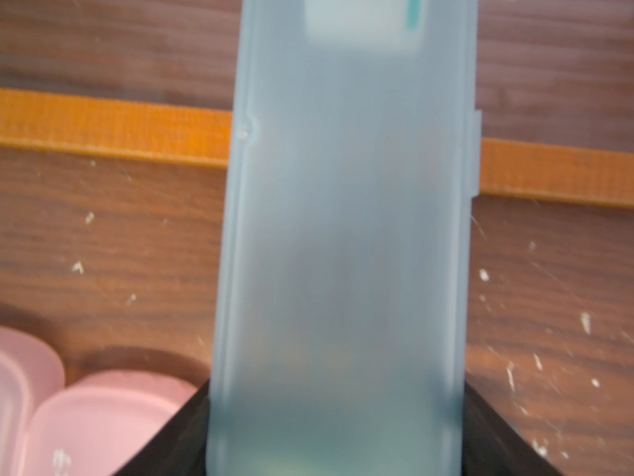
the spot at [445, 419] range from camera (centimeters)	7.3
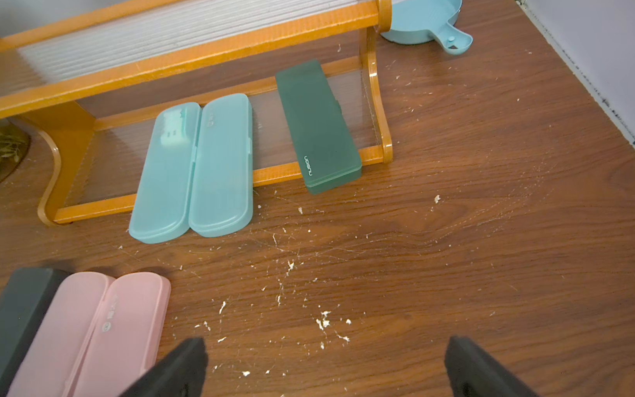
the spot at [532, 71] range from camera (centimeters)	38.5
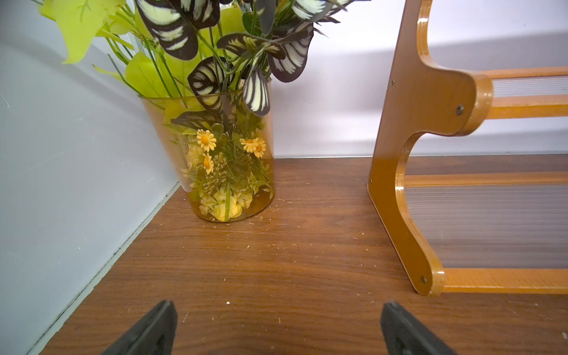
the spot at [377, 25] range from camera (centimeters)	35.9
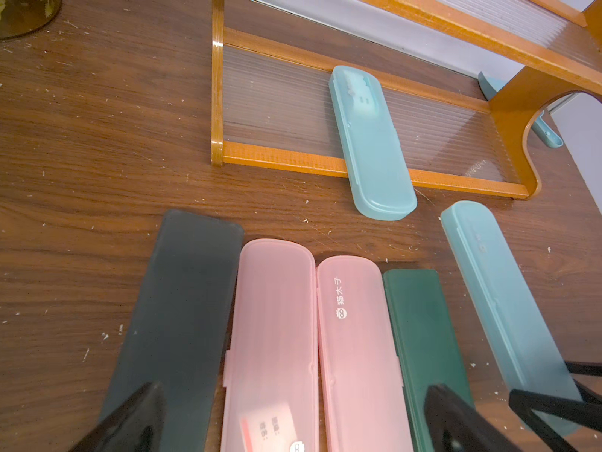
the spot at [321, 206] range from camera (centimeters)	30.5
